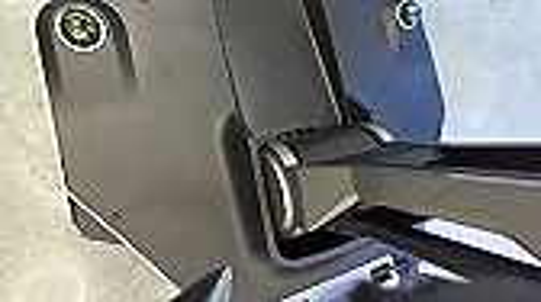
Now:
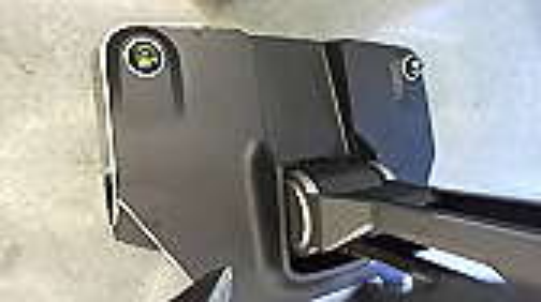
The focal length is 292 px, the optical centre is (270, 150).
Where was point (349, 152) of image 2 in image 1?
[340, 117]
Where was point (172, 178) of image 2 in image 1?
[130, 164]
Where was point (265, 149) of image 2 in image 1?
[237, 123]
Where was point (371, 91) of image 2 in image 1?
[362, 45]
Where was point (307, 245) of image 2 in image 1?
[292, 225]
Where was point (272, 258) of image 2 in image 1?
[256, 245]
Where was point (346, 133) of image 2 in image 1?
[336, 97]
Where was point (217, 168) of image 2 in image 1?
[182, 149]
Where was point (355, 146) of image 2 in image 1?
[348, 109]
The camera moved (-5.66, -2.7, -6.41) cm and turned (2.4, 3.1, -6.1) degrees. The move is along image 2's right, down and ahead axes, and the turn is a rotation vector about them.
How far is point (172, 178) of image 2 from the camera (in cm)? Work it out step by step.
In image 1: (130, 164)
Lens distortion: small
Corrected for the turn = (130, 164) rotated by (-2.4, -3.1, 6.1) degrees = (108, 161)
Disparity in x = 108 - 172 = -64 px
Pixels from centre = 108 - 270 = -162 px
Depth = (focal length · move right - pixels from centre · move ahead) / disparity = (292 · (-5.66) - (-162) · (-6.41)) / (-64) = (-1652.72 - 1038.42) / (-64) = -2691.14 / (-64) = 42.0 cm
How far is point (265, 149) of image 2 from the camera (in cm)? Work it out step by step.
In image 1: (237, 123)
Lens distortion: small
Corrected for the turn = (237, 123) rotated by (-2.4, -3.1, 6.1) degrees = (223, 131)
Disparity in x = 223 - 265 = -42 px
Pixels from centre = 223 - 270 = -47 px
Depth = (focal length · move right - pixels from centre · move ahead) / disparity = (292 · (-5.66) - (-47) · (-6.41)) / (-42) = (-1652.72 - 301.27) / (-42) = -1953.99 / (-42) = 46.5 cm
